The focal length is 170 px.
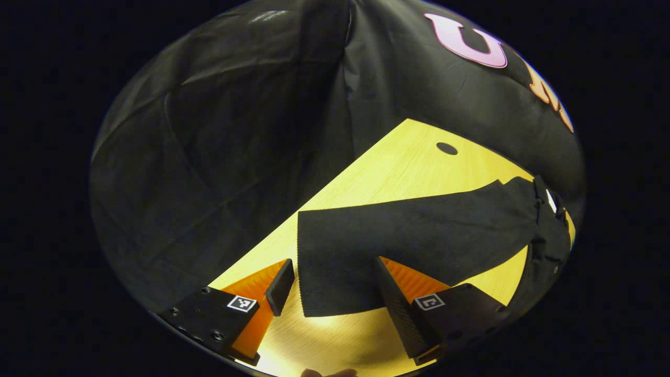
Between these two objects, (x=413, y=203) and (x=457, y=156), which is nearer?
(x=413, y=203)

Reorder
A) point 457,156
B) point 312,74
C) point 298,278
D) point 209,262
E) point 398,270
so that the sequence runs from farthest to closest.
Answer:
point 312,74 → point 209,262 → point 457,156 → point 298,278 → point 398,270

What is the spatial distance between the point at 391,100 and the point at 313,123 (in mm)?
313

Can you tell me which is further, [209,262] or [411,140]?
[209,262]

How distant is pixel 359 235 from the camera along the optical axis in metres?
0.156

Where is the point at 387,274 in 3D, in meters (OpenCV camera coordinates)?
(0.037, 0.068, 0.100)

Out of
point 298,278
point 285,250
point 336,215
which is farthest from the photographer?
point 336,215

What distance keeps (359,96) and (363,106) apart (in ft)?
0.169

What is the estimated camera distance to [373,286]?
11.5 cm

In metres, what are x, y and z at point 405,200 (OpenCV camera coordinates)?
(0.084, 0.014, 0.184)

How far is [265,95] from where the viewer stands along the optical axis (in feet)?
1.083

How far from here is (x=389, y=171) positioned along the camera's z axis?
0.226 metres

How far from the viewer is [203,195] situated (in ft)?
1.011

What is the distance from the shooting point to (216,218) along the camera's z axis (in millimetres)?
354

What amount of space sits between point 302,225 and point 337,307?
10.0 cm

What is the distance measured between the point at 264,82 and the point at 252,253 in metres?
0.422

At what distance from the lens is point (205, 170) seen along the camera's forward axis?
0.296 meters

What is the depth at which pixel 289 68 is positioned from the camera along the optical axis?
32.6 cm

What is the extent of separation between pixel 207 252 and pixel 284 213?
316 mm

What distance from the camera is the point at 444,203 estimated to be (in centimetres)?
17.6

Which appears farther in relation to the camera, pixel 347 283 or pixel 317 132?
pixel 317 132

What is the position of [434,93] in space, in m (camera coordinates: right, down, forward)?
(0.337, -0.373, 0.393)

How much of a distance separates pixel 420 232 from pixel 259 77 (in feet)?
1.550
